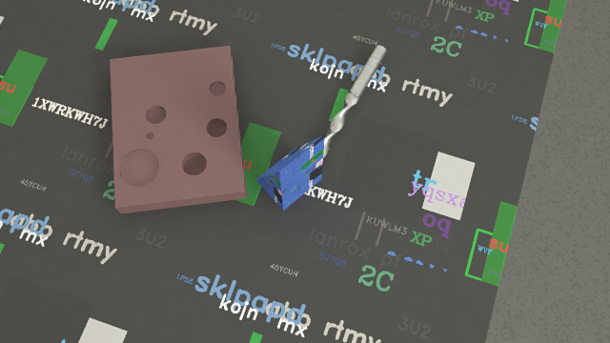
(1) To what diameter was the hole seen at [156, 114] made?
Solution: About 1.9 centimetres.
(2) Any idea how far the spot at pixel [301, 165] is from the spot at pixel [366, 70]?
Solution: About 15.6 centimetres.
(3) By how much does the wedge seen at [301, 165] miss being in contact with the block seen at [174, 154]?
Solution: About 1.0 centimetres.
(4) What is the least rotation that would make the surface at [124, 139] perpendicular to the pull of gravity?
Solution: About 0 degrees.
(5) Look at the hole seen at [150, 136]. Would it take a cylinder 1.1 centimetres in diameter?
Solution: No.
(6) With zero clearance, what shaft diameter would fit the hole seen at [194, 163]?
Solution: About 2.3 centimetres.
